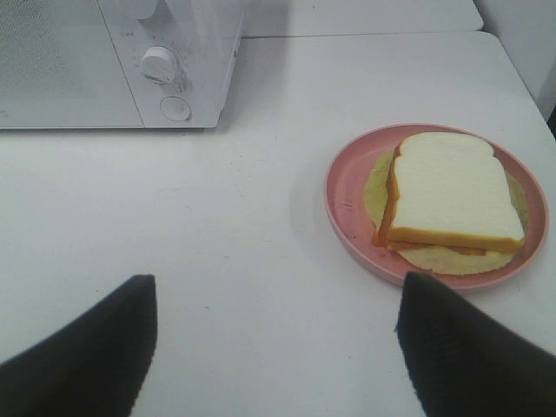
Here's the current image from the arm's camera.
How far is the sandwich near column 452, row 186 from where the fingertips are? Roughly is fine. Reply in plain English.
Close to 13 in.
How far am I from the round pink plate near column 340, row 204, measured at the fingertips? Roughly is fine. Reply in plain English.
Around 14 in, I'd say.
